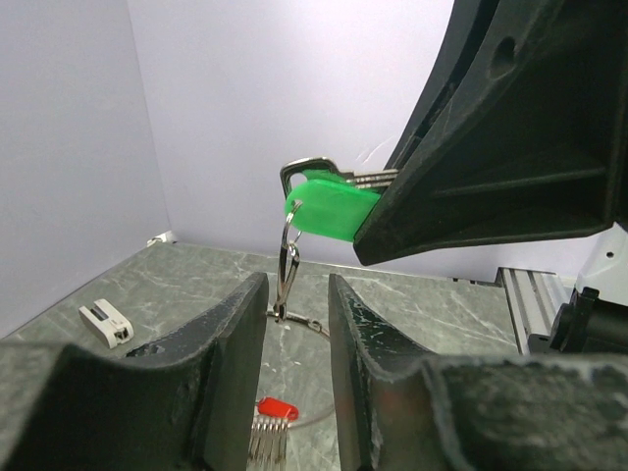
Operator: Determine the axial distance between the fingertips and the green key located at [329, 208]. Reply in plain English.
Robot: Along the tool axis, the green key located at [329, 208] sits beyond the tool tip by 10 millimeters.
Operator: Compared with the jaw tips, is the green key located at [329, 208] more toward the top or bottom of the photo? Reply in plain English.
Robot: The green key located at [329, 208] is closer to the top edge than the jaw tips.
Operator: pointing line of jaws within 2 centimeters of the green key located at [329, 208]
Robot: No
